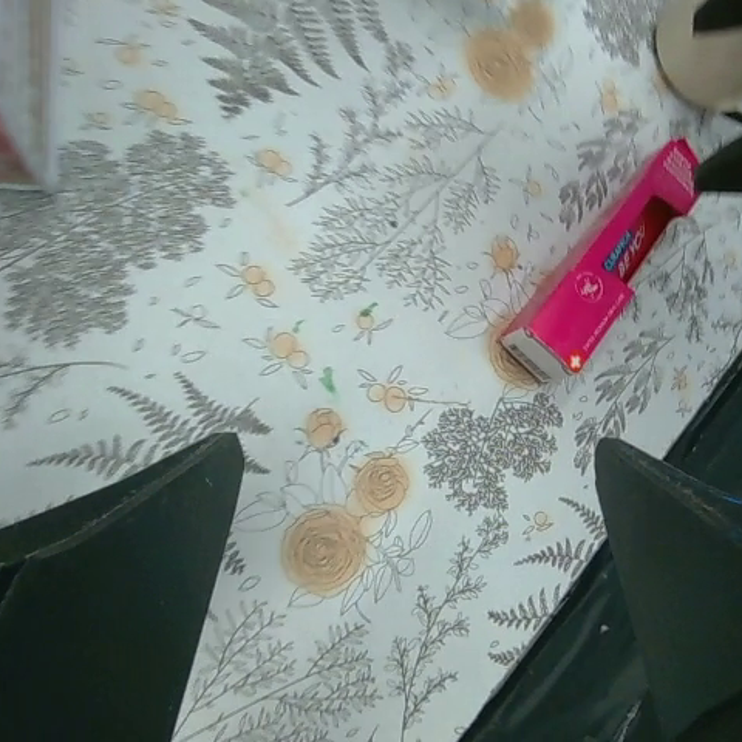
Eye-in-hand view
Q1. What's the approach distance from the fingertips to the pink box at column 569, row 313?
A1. 0.139 m

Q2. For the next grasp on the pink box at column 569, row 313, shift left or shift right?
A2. right

